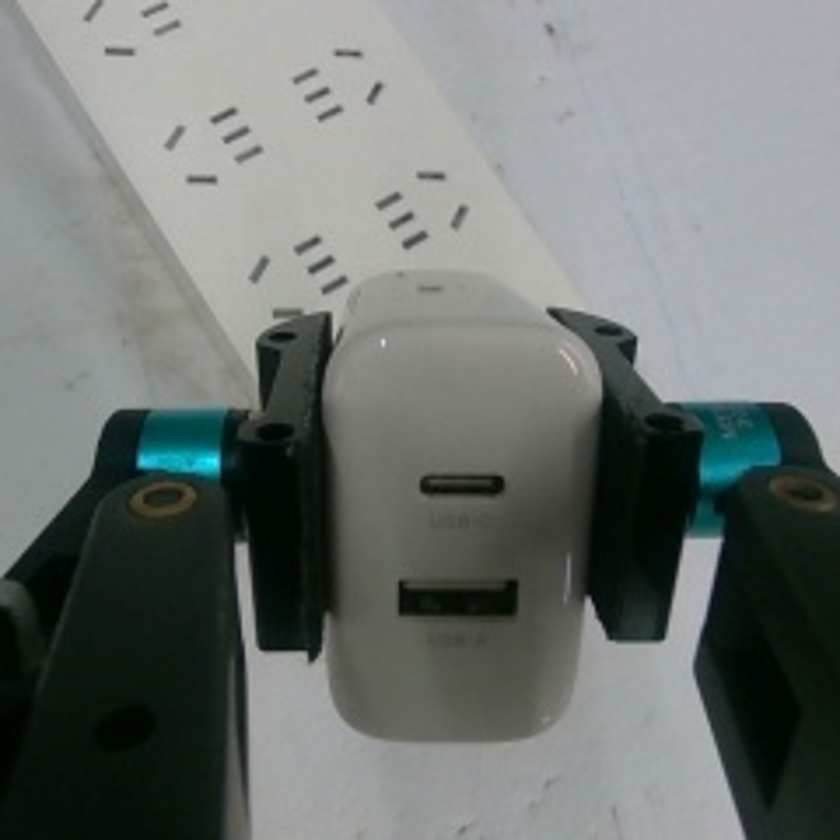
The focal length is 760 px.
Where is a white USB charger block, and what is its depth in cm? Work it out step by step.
Location: (453, 509)
Opposite edges: (335, 504), (591, 508)
Span in pixels = √((591 − 335)² + (508 − 504)²) = 256 px
Physical span ≈ 3.1 cm
Depth = focal length × physical span ÷ span in pixels = 760 × 3.1 ÷ 256 = 9.2 cm
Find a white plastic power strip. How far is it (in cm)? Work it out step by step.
Location: (320, 159)
Opposite edges: (166, 237), (426, 72)
Span in pixels = √((426 − 166)² + (237 − 72)²) = 308 px
Physical span ≈ 8.6 cm
Depth = focal length × physical span ÷ span in pixels = 760 × 8.6 ÷ 308 = 21.2 cm
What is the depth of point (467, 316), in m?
0.090
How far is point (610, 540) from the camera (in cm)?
9.0
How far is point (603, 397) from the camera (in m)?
0.092
